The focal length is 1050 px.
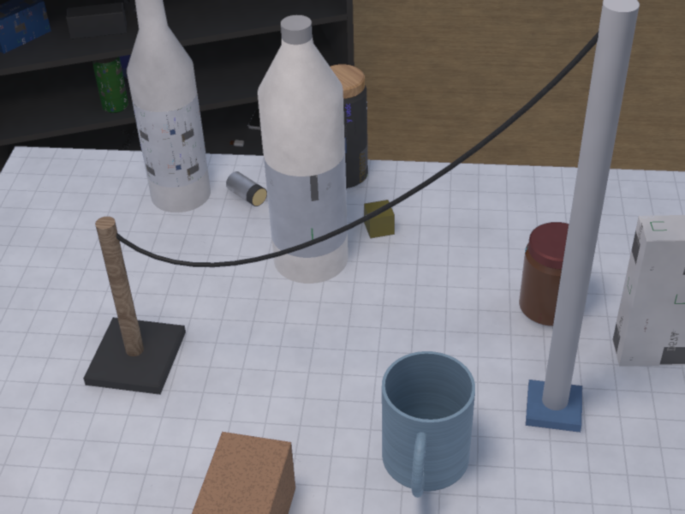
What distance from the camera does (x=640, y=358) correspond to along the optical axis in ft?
3.569

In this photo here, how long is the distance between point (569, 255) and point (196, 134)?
0.528m

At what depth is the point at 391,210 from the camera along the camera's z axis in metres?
1.250

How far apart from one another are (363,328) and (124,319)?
0.258 meters

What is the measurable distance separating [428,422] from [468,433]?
0.062m

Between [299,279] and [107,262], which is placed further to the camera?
[299,279]

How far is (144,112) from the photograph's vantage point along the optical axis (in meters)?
1.213

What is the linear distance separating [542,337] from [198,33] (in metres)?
1.511

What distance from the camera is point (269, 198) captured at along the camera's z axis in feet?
3.788

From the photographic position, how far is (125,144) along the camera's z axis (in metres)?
2.705

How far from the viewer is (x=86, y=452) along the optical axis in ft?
3.385

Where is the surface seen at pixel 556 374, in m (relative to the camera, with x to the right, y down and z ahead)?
(0.205, 0.113, 1.003)

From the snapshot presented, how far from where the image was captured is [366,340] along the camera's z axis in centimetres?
113.4

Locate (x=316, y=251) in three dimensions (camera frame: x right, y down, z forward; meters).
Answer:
(-0.029, -0.006, 1.172)

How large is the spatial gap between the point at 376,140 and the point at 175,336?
166.0 cm

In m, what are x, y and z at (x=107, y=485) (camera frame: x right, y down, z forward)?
(-0.225, 0.218, 1.002)

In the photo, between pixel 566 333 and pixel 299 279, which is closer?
pixel 566 333

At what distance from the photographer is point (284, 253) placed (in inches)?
38.39

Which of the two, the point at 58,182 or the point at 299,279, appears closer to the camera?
the point at 299,279

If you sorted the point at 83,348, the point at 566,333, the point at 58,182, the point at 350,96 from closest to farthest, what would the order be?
the point at 566,333
the point at 83,348
the point at 350,96
the point at 58,182

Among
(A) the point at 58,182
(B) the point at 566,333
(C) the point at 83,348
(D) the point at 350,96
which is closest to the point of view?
(B) the point at 566,333

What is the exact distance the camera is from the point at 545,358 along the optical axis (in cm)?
110.8

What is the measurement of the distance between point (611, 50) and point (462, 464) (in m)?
0.418
